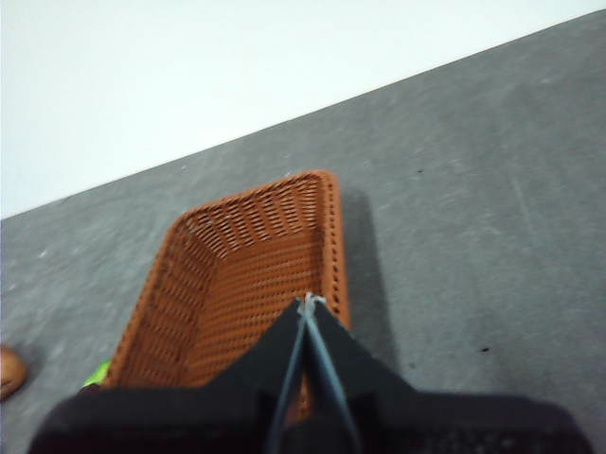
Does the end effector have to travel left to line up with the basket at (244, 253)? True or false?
True.
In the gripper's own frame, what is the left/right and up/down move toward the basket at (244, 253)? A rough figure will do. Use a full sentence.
To center the basket at (244, 253) on the tool axis, the gripper moves 3 in left and 5 in down.
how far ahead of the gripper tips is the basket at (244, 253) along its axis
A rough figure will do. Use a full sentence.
In the pointing direction, the distance still to close between the jaws and the basket at (244, 253) is 12 in.
